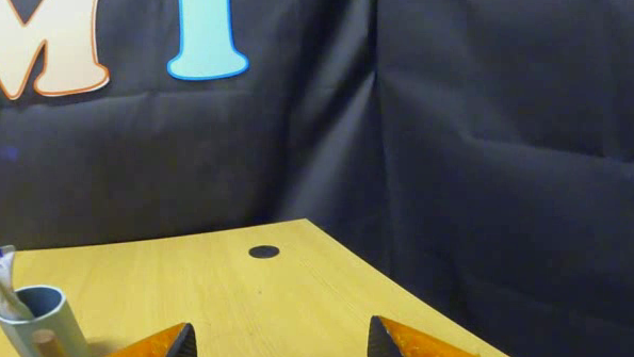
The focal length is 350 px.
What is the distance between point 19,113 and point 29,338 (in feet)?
1.702

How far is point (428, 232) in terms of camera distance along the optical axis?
0.803 metres

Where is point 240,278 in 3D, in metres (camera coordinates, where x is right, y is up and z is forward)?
(-0.119, -0.181, 0.514)

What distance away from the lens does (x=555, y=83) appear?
0.518 m

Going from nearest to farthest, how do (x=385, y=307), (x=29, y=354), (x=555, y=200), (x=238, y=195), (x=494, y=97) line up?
(x=29, y=354)
(x=385, y=307)
(x=555, y=200)
(x=494, y=97)
(x=238, y=195)

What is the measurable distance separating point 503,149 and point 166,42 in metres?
0.728

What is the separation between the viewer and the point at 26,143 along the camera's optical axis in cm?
48.1

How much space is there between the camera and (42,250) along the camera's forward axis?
1.750 ft

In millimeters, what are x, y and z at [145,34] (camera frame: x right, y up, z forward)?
(-336, 334, 572)

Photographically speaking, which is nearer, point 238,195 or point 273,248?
point 273,248

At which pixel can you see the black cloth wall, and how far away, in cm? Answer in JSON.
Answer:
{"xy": [503, 110], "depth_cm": 61.8}

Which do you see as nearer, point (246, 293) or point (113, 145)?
point (246, 293)

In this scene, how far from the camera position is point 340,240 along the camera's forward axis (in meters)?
0.875

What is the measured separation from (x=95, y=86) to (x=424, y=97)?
70.9 centimetres

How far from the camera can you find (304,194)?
0.821 metres

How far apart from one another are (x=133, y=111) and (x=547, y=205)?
839 mm

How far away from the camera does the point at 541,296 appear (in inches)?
22.82

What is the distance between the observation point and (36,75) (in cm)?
46.2
